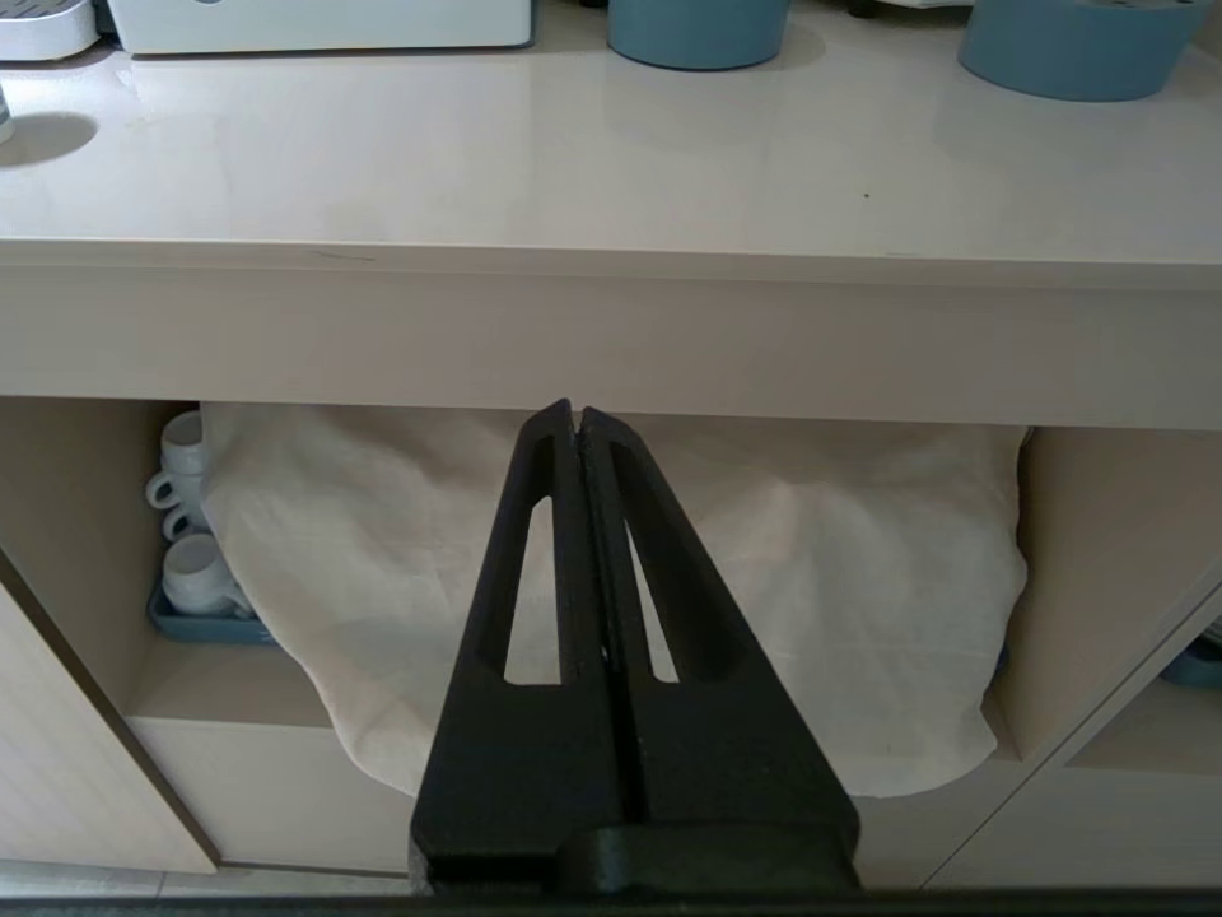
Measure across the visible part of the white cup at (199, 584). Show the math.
Physical size ≈ 7.7 cm
Opposite edges: (177, 542), (215, 614)
Size in pixels = √((215 - 177)² + (614 - 542)²) = 81 px
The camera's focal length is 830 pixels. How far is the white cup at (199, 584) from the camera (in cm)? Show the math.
Depth = focal length · physical size / size in pixels = 830 · 7.7 / 81 = 78.9 cm
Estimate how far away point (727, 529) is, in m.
0.662
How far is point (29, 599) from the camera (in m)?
0.623
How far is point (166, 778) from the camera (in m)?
0.840
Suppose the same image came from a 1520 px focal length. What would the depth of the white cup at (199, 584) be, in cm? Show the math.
Depth = focal length · physical size / size in pixels = 1520 · 7.7 / 81 = 144.5 cm
